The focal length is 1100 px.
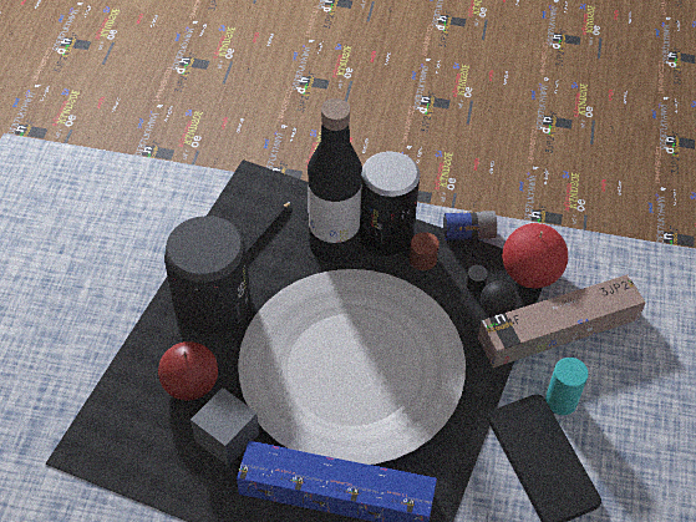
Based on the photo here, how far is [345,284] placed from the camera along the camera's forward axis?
127.3cm

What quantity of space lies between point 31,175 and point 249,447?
0.488m

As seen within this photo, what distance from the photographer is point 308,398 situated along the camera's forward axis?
1.196m

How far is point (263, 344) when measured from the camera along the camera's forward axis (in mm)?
1225

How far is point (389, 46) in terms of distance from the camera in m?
2.452

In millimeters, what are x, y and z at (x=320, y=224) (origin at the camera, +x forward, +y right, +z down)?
(1255, -31, -41)

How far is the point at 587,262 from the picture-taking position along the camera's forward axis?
131.7 cm

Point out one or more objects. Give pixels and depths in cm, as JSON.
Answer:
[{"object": "plate", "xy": [352, 366], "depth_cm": 122.0}, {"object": "cylinder", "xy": [423, 251], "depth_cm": 128.0}, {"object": "can", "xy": [389, 203], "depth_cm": 122.8}]

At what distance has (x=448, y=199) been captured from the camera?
219.5cm

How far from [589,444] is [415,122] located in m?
1.250

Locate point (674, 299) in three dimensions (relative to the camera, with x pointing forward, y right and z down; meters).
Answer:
(1.286, 0.388, 0.046)

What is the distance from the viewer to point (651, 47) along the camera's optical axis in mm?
2470

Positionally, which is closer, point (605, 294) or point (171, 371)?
point (171, 371)

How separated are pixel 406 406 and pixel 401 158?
279 millimetres

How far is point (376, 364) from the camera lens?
1.222 m

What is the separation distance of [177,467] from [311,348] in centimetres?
19.7

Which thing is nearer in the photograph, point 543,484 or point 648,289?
point 543,484

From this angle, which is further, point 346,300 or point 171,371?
point 346,300
